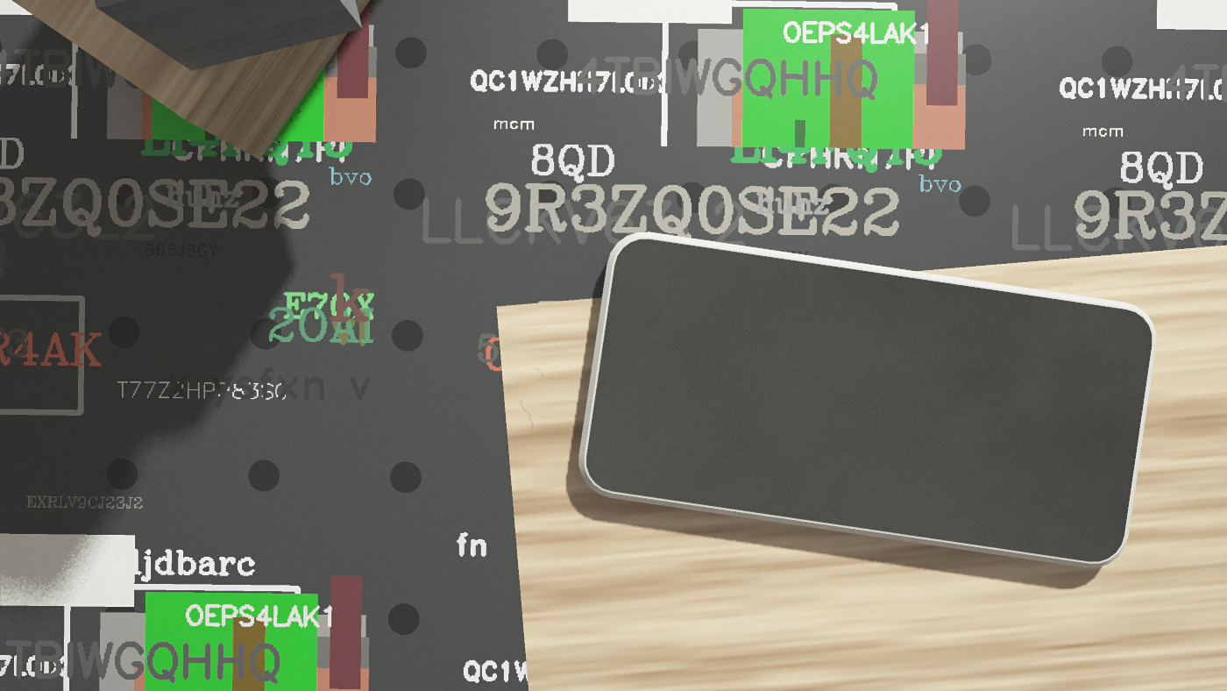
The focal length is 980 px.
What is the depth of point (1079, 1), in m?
0.266
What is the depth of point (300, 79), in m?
0.257
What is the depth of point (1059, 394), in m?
0.257
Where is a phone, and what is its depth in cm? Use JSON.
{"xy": [867, 400], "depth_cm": 25.7}
